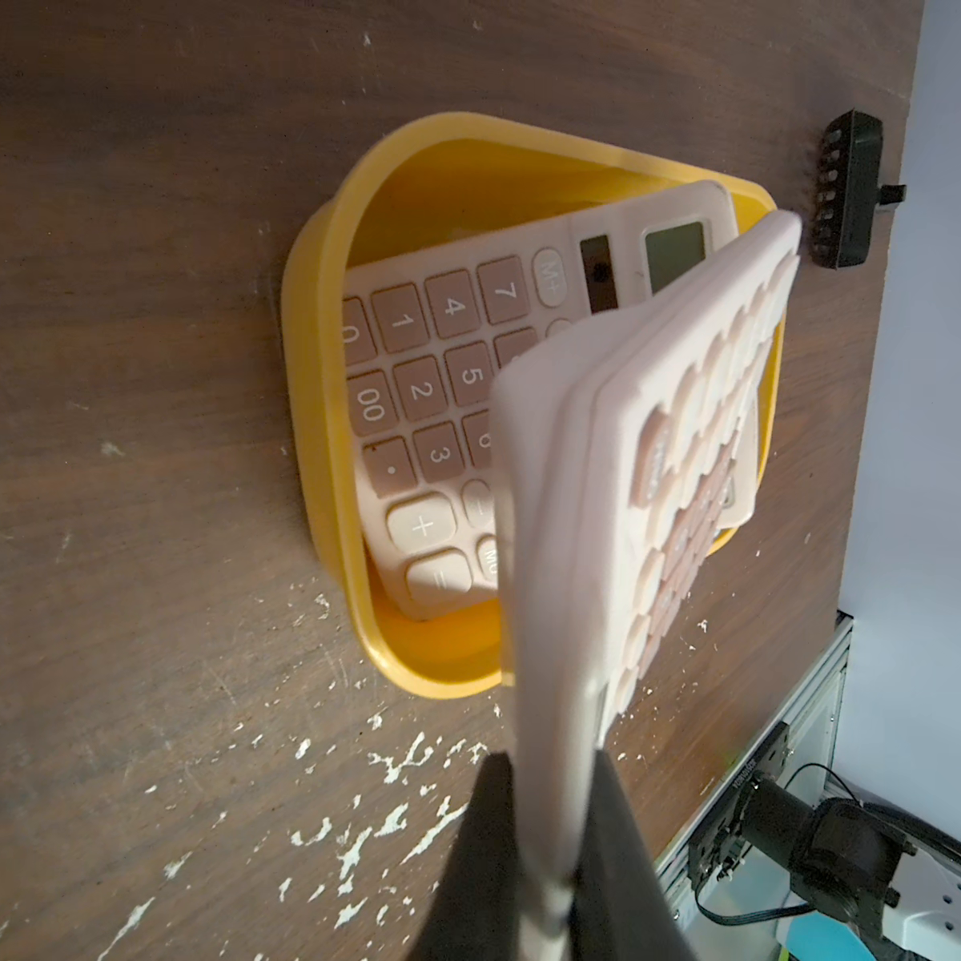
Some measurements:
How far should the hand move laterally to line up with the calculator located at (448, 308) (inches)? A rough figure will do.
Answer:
1 inch left.
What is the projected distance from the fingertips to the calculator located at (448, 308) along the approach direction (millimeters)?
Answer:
Close to 108 millimeters.
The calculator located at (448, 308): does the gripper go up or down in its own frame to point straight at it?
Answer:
You'd move up.
